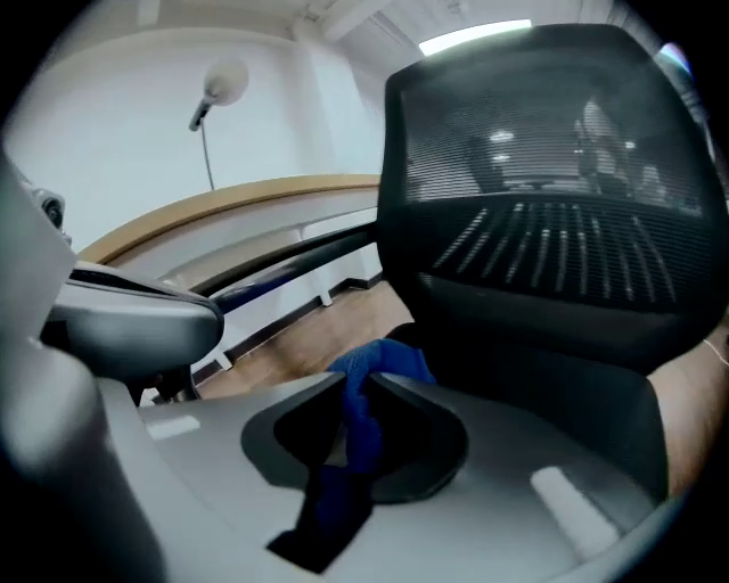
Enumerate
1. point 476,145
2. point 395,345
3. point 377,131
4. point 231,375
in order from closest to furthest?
point 395,345 < point 476,145 < point 231,375 < point 377,131

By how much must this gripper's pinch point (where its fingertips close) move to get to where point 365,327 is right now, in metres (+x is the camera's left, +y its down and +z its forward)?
(-0.034, 0.210, 0.982)

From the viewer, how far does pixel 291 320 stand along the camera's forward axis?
1294mm

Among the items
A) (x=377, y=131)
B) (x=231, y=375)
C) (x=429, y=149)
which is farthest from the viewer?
(x=377, y=131)

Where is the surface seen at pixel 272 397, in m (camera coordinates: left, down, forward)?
(0.038, 0.048, 0.062)

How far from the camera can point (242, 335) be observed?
1.033 m

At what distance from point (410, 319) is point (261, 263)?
3.338ft

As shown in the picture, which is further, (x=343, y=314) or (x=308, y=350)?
(x=343, y=314)

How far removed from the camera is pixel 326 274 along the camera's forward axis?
1.492 m

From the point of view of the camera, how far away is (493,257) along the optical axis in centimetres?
17.8

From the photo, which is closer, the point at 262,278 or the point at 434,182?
the point at 262,278

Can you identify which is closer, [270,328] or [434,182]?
[434,182]

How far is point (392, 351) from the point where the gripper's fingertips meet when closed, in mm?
35

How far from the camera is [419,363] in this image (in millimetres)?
126

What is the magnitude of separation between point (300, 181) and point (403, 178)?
0.165m

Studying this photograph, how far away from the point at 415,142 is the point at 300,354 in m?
1.078

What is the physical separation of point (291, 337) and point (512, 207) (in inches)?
50.15

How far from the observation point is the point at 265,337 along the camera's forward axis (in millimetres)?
1156

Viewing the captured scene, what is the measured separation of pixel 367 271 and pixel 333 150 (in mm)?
1039

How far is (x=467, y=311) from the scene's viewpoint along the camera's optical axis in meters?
0.237

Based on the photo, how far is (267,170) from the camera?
3.339ft

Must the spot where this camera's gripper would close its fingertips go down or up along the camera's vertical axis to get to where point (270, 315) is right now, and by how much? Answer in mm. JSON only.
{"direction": "down", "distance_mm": 163}

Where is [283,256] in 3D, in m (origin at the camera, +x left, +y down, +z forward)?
(0.081, -0.031, 0.169)

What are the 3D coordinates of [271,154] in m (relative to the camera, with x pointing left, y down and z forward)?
(0.666, -0.992, 1.008)

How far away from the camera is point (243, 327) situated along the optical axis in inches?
40.69

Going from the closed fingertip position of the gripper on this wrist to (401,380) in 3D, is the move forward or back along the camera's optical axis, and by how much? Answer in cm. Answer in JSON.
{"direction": "back", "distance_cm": 1.9}

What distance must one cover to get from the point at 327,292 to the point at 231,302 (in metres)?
1.322
